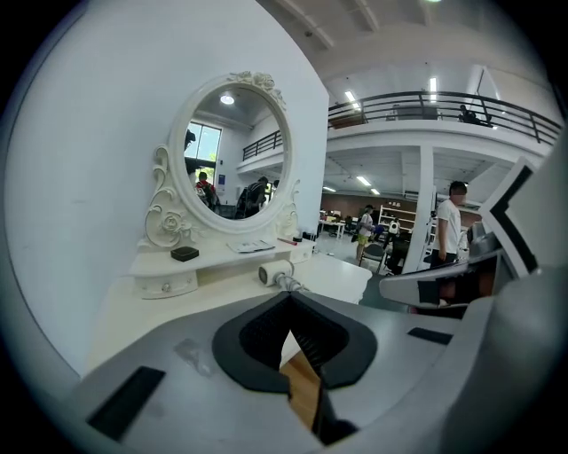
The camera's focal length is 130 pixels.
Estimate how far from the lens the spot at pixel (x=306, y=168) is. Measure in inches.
About 29.5 inches from the camera.
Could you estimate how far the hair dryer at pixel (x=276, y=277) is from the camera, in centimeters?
40.9 centimeters.
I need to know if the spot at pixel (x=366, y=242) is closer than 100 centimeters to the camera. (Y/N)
N.
